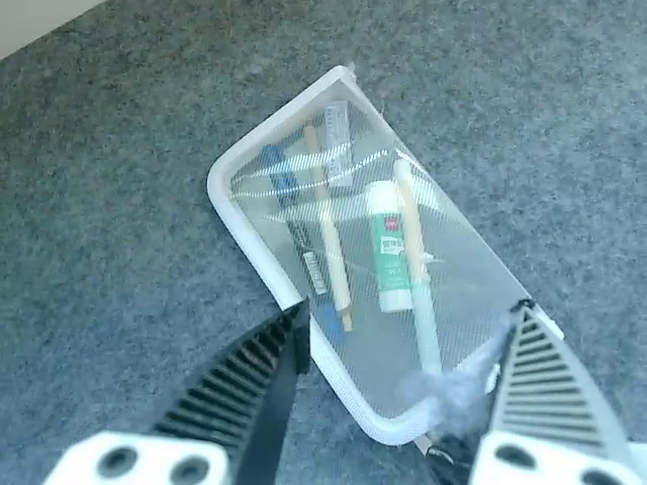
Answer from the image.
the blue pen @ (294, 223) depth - 305 mm
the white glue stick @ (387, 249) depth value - 291 mm
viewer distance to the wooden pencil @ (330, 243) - 299 mm
